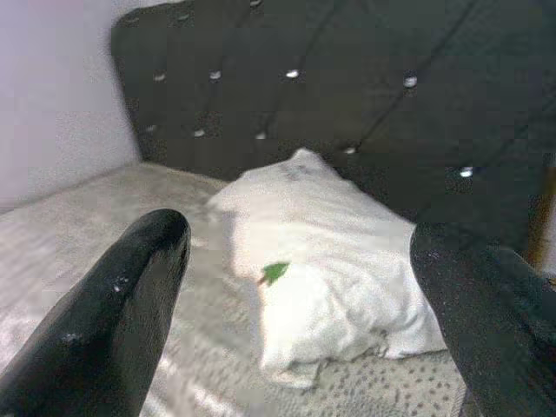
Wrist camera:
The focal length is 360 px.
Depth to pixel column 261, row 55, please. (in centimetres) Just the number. 91.9
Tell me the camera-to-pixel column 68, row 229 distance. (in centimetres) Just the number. 98.0
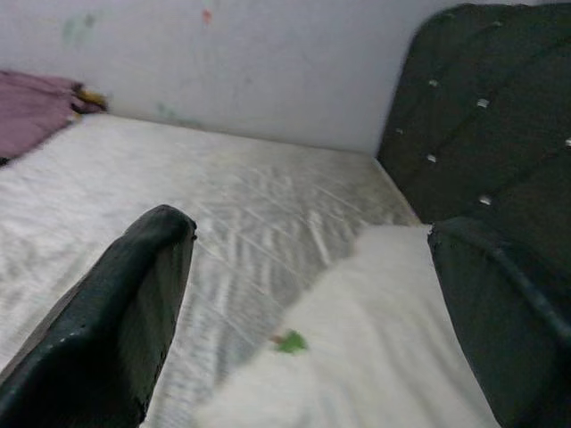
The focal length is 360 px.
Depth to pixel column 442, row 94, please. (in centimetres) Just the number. 98.8
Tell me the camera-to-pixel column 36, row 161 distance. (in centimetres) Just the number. 94.7
